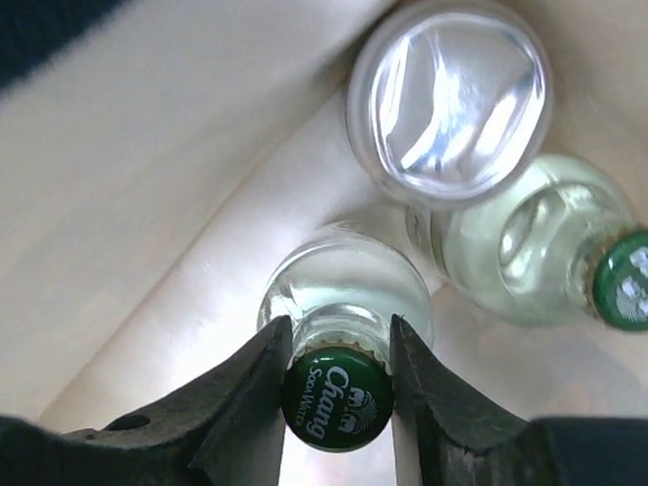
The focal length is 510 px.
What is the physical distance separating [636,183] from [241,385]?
13.7 cm

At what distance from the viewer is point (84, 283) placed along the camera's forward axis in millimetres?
181

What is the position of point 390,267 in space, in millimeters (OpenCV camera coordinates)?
(21, 8, 163)

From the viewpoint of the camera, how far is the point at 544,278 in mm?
145

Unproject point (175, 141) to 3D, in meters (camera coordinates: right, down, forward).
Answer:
(-0.033, -0.023, 0.118)

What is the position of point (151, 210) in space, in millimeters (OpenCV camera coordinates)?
(-58, -11, 177)

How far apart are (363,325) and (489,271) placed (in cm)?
5.6

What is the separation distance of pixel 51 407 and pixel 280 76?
0.856 feet

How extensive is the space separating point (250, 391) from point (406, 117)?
0.079 metres

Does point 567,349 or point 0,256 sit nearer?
point 0,256

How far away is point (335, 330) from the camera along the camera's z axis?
0.128 meters

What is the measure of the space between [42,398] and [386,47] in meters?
0.241

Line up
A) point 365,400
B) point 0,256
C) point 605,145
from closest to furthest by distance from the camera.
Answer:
point 365,400 < point 0,256 < point 605,145

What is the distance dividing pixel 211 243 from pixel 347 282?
14.1 centimetres

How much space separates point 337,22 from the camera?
112mm

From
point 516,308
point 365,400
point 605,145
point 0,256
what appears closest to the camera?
point 365,400

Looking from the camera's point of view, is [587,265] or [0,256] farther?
[587,265]

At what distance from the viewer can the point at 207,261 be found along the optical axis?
0.284 m

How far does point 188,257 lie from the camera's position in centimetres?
28.3

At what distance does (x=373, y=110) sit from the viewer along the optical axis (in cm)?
13.2

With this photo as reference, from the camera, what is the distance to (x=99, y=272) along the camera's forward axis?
0.187 m

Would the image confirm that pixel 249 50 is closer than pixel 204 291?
Yes

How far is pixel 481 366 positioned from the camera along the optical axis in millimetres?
224
